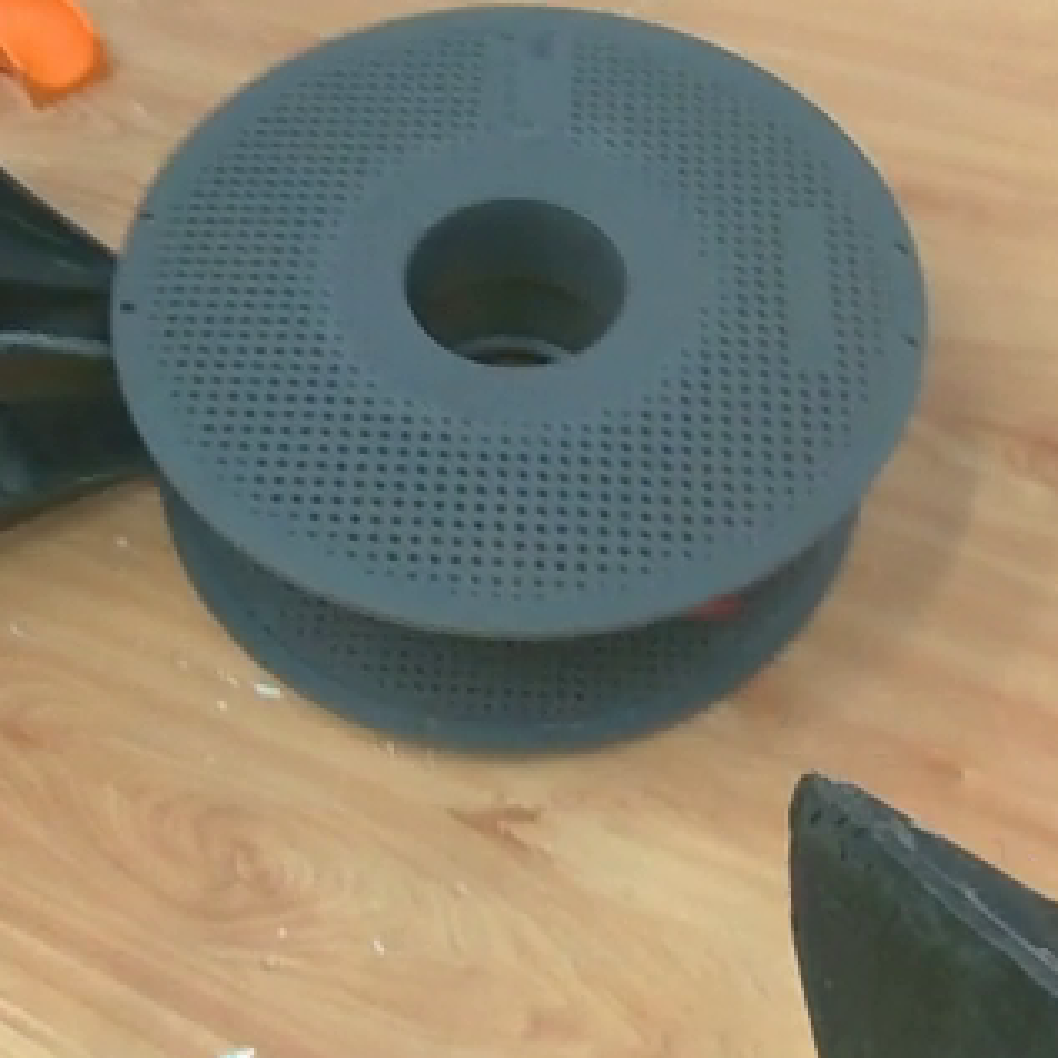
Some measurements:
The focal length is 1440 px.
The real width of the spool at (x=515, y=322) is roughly 0.184 metres.
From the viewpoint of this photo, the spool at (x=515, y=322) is 0.383 metres away.
